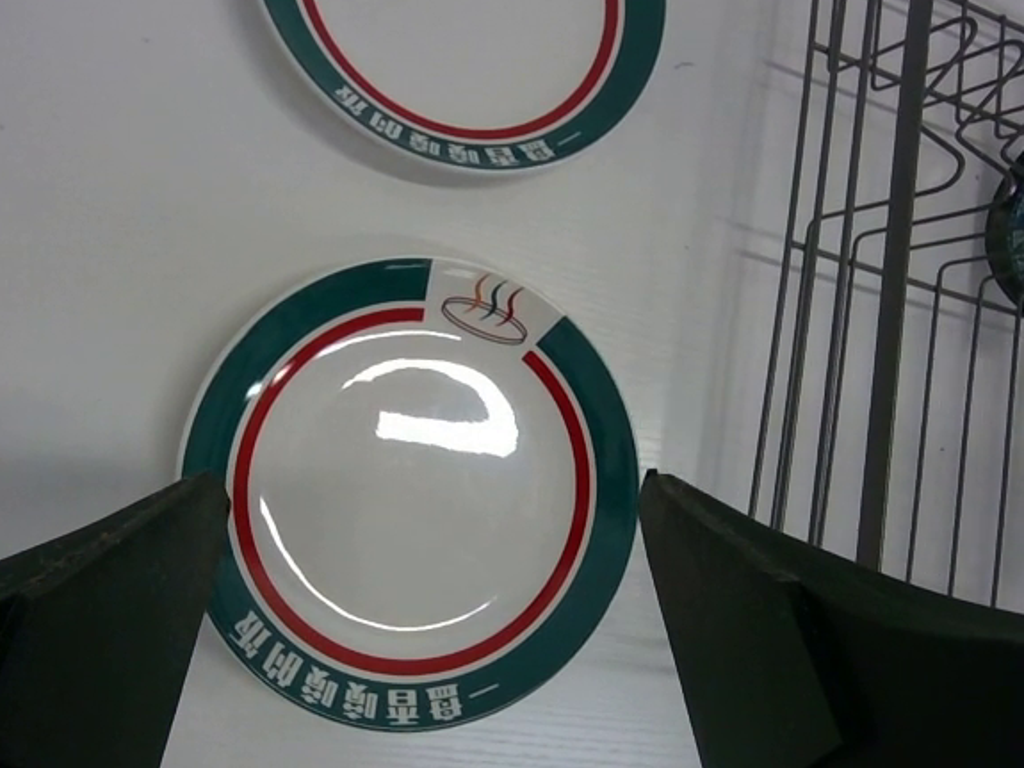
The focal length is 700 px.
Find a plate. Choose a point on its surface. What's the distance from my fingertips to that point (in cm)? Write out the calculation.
Where the fingertips would meet: pixel (428, 488), depth ≈ 14.9 cm
Plate: pixel (415, 435), depth ≈ 31.1 cm
Forward = object depth − fingertip depth = 31.1 − 14.9 = 16.2 cm
Right of the fingertips ≈ -1.3 cm
Down from the fingertips ≈ -0.3 cm
Straight-line distance = √(forward² + right² + down²) = √(16.2² + (-1.3)² + (-0.3)²) = 16.3 cm
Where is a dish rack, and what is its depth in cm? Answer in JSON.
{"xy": [894, 330], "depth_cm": 26.5}
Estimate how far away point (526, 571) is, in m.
0.318
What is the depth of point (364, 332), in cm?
30.5
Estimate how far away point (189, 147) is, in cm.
29.3
